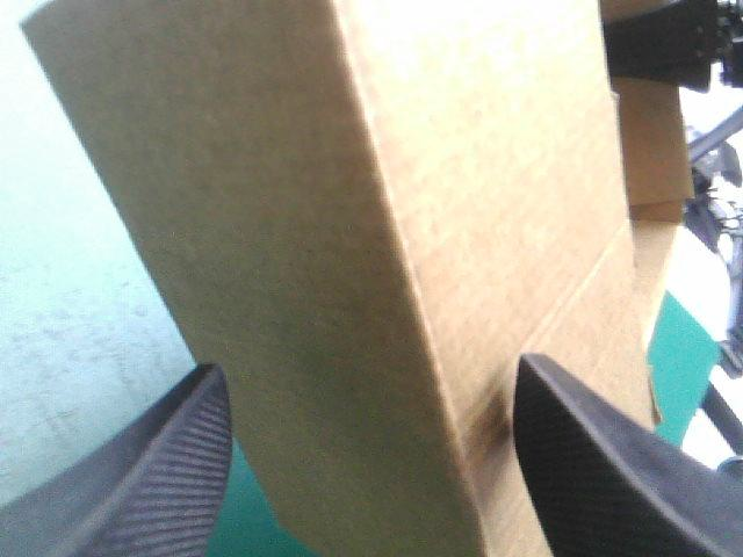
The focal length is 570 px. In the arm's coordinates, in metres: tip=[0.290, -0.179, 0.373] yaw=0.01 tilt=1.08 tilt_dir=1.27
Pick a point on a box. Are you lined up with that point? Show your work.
Box: at (369, 196)
Spot straight below the gripper: (374, 400)
Error right in the image ~ -0.023 m
Error up in the image ~ 0.017 m
Image right, in the arm's axes = (cos(yaw), sin(yaw)) = (cos(0.01), sin(0.01)) = (1.000, 0.010)
Image up, in the arm's axes = (-sin(yaw), cos(yaw)) = (-0.010, 1.000)
Move = error right * image right + error up * image up = -0.023 * (1.000, 0.010) + 0.017 * (-0.010, 1.000) = (-0.023, 0.017) m
New position = tip + move = (0.290, -0.179) + (-0.023, 0.017) = (0.267, -0.162) m
Length of the move = sqrt((-0.023)**2 + 0.017**2) = 0.029 m
Lined up (within 0.02 m)? 0.029 >= 0.02, so no
